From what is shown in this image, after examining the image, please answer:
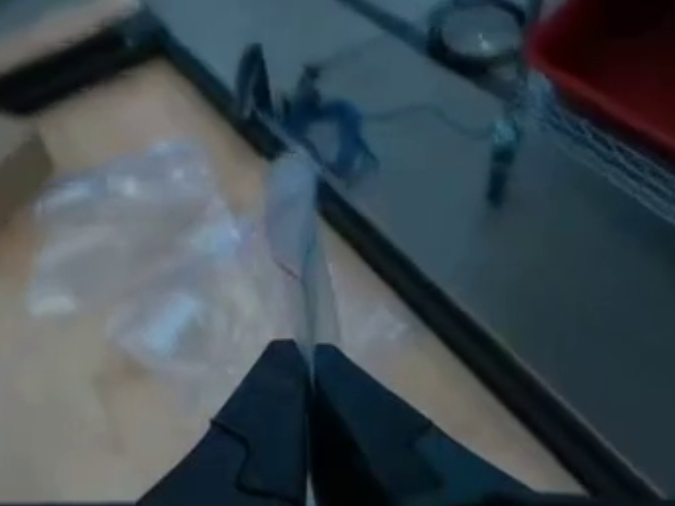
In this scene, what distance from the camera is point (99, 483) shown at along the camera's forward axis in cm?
37.6

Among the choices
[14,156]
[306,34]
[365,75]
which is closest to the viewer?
[14,156]

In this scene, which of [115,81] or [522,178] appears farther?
[522,178]

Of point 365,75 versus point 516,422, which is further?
point 365,75

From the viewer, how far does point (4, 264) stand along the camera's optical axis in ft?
1.605

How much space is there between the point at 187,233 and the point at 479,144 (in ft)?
4.097

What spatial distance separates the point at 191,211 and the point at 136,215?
0.047m

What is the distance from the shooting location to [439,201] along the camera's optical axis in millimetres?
1528

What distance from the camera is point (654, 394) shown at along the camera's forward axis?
122.8cm

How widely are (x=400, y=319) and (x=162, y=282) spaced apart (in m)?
0.177

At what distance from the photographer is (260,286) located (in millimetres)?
461

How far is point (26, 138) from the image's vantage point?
513 mm

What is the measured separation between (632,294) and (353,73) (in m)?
0.930

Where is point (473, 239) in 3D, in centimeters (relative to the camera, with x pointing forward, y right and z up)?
(146.0, 28.8, 3.0)

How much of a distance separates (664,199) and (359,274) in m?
0.890

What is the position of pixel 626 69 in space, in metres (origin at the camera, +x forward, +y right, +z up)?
(1.218, 0.501, 0.322)

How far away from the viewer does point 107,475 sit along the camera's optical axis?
0.379 m

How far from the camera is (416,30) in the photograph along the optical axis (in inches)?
76.79

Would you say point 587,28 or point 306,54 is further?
point 306,54

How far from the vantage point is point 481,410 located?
405 mm

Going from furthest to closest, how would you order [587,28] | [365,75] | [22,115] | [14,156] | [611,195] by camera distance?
[365,75] → [611,195] → [587,28] → [22,115] → [14,156]

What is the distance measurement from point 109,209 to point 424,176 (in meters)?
1.139

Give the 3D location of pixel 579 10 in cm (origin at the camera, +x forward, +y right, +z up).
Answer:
(123.2, 42.7, 43.6)
